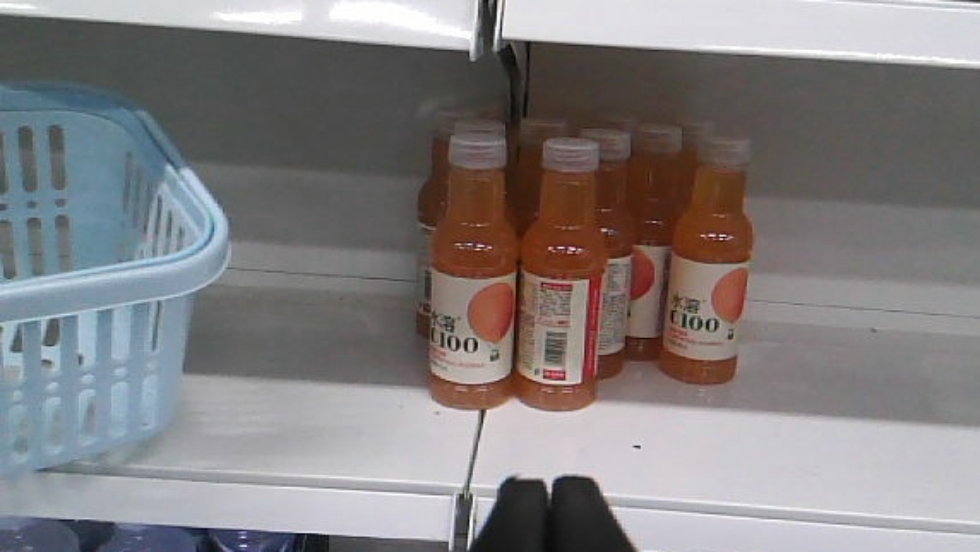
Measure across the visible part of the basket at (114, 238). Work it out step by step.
True span ≈ 22.6 cm
Edge pixels: (114, 96), (114, 446)
Span in the image = 446 - 96 = 350 px
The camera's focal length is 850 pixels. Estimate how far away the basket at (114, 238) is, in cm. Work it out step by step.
Depth = focal length × true span / span in the image = 850 × 22.6 / 350 = 54.9 cm
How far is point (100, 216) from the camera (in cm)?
59.1
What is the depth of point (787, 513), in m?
0.532
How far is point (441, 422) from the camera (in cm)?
61.0
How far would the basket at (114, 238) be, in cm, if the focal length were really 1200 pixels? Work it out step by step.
Depth = focal length × true span / span in the image = 1200 × 22.6 / 350 = 77.5 cm
